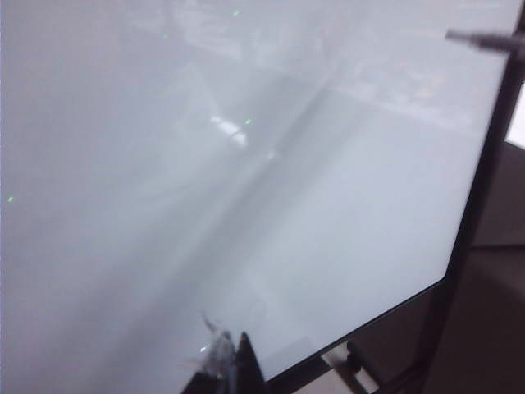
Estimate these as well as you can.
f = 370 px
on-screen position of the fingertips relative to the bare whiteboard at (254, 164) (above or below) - below
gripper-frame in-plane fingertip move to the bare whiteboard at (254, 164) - 0.9 cm left / 7.7 cm down
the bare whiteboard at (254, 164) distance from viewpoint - 38.5 cm
